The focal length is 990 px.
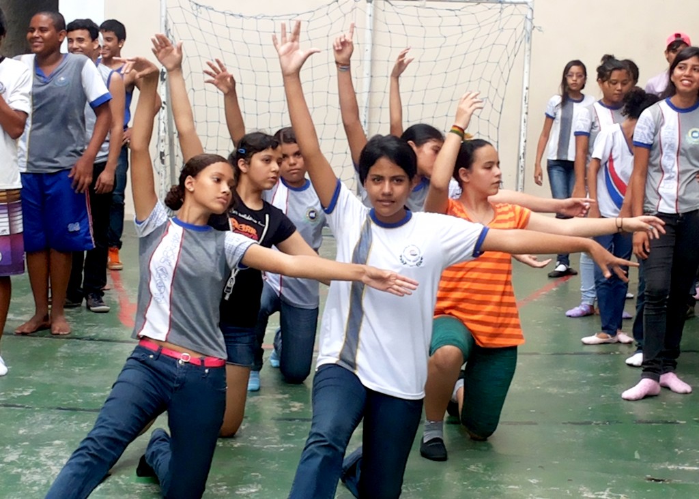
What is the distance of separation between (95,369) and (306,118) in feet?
8.07

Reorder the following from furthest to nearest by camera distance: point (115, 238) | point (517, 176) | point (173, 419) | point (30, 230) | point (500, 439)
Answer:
point (517, 176), point (115, 238), point (30, 230), point (500, 439), point (173, 419)

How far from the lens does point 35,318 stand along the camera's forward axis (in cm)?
608

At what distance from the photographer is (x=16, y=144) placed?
535 centimetres

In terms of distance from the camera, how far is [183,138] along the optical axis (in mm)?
4367

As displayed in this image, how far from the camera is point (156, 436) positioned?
3875mm

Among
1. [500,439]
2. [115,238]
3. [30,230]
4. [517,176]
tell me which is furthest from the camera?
[517,176]

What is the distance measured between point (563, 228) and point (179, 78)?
66.7 inches

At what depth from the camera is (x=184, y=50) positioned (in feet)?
35.1

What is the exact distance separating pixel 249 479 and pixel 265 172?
4.34 feet

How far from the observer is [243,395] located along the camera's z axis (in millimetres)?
4320

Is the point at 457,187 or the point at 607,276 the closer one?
the point at 607,276

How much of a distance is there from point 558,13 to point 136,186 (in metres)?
8.07

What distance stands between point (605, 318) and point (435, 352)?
2434mm

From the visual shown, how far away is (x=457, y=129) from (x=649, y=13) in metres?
7.63

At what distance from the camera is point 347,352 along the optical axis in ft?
11.2

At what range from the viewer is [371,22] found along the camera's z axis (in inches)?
416

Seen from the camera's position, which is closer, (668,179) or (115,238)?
(668,179)

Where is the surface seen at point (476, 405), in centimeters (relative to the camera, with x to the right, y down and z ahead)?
(55, 68, 429)

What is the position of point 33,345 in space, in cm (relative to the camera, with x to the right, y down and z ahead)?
(-185, 56, 580)

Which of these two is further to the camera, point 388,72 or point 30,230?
point 388,72

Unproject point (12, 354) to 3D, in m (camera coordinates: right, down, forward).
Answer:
(-1.91, 0.59, 5.61)

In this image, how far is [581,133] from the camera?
7.27m
